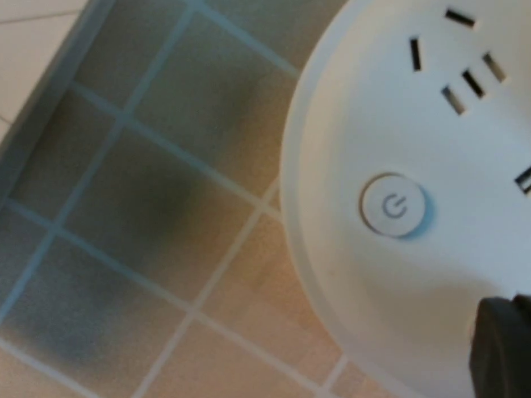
Teleop here, how wide is the small round button so I can set the jaws? Probably around 15mm.
Say the depth of the small round button. Roughly 121mm.
